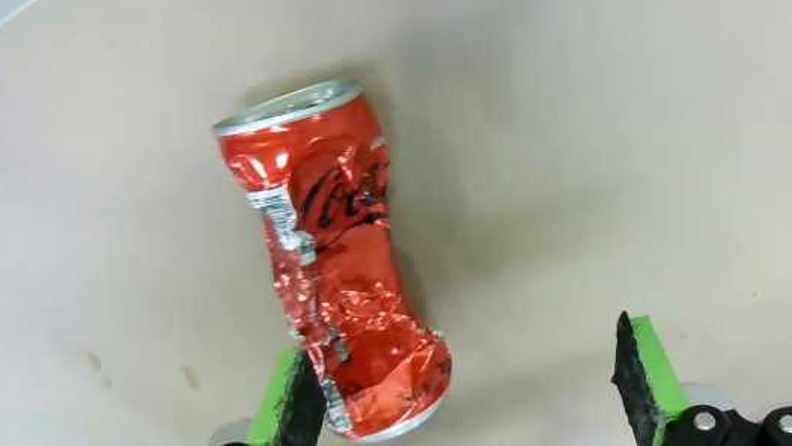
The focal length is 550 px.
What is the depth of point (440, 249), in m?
0.21
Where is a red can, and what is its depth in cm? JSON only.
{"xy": [306, 152], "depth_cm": 17.6}
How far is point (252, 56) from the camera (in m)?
0.19
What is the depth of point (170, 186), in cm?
20.6
